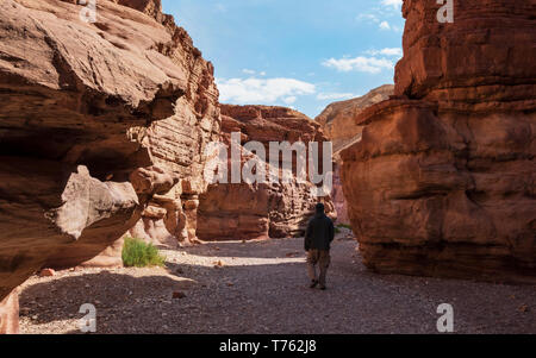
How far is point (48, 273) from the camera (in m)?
6.34
